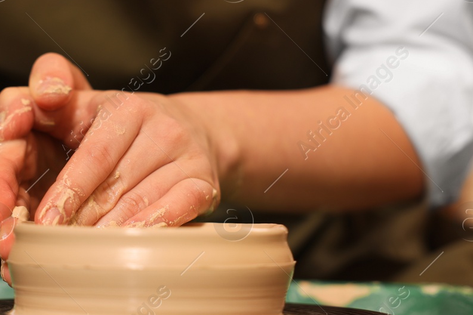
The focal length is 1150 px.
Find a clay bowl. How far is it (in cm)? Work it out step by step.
Location: (150, 280)
Opposite edges: (12, 280), (291, 277)
Apparent span = sqrt((291 - 12)^2 + (280 - 277)^2) = 279 px
Real span ≈ 17.9 cm
Distance from the camera = focal length * real span / apparent span = 1150 * 17.9 / 279 = 73.8 cm
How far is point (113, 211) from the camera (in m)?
0.810
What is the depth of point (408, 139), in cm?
106.4
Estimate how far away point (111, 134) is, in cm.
81.5
